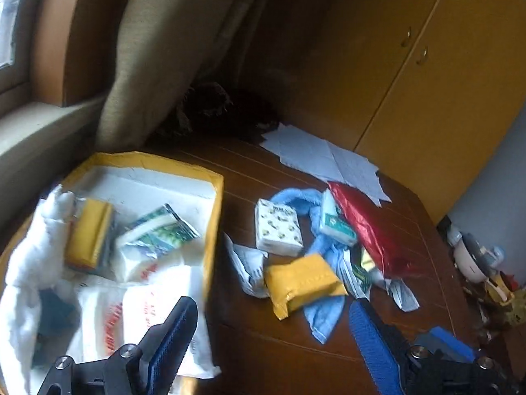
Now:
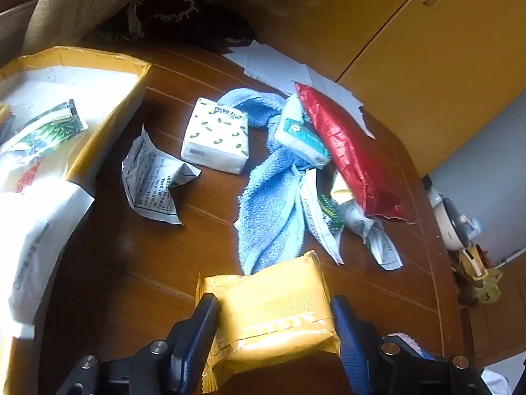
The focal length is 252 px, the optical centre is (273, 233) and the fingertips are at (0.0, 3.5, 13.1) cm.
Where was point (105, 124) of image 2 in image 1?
[213, 232]
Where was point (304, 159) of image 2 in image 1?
[340, 242]
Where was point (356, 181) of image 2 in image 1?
[377, 254]
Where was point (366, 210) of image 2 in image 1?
[385, 274]
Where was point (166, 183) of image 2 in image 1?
[261, 273]
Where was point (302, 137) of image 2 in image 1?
[338, 228]
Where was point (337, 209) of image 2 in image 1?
[366, 273]
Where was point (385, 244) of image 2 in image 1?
[404, 292]
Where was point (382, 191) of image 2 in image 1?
[395, 258]
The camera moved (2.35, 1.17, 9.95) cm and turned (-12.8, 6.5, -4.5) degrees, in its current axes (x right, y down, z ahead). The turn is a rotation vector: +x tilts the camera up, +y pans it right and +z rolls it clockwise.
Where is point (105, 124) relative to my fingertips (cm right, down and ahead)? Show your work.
Match in image 1: (213, 232)
Lens distortion: too large to triangulate
Estimated depth: about 11.6 cm
Right of the camera: about -10.1 cm
Down from the camera: about -6.6 cm
Offset = (right, down, depth) - fingertips = (-10.1, -6.6, 11.6) - (0.0, 3.5, 13.1) = (-10.1, -10.1, -1.5) cm
Between the fingers? no
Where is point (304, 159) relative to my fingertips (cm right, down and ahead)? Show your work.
Match in image 1: (340, 242)
Lens distortion: too large to triangulate
Estimated depth: about 21.5 cm
Right of the camera: about 2.7 cm
Down from the camera: about -6.5 cm
Offset = (right, down, depth) - fingertips = (2.7, -6.5, 21.5) - (0.0, 3.5, 13.1) = (2.7, -10.0, 8.4) cm
Between the fingers? no
